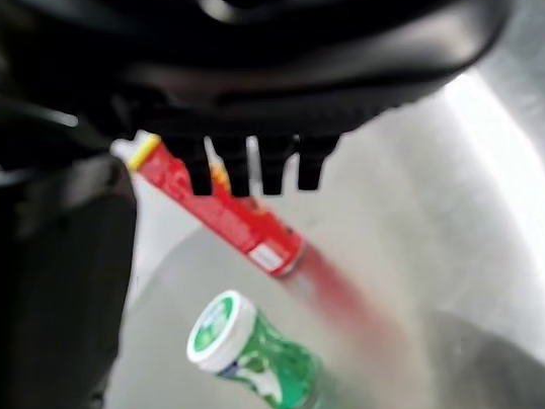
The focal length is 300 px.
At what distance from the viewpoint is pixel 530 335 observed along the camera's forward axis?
133 millimetres

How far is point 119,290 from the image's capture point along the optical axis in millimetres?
75

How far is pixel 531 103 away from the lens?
21.3 centimetres

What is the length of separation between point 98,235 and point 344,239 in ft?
0.886

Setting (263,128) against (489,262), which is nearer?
(263,128)

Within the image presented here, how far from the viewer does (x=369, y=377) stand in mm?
187

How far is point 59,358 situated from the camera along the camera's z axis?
6.4 cm

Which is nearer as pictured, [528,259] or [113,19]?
[113,19]

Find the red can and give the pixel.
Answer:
[222,210]

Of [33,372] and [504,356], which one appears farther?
[504,356]

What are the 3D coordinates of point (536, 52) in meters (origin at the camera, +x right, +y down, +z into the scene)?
(0.205, -0.119, 0.241)

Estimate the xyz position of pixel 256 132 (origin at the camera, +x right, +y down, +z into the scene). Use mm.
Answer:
(-4, -18, 74)

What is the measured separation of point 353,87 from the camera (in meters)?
0.057

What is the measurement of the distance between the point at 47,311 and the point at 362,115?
0.076 meters

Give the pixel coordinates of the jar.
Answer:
(254, 352)

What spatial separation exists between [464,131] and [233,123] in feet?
0.842

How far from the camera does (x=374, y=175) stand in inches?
13.46

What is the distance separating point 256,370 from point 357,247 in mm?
138

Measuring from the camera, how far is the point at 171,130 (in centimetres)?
7.1
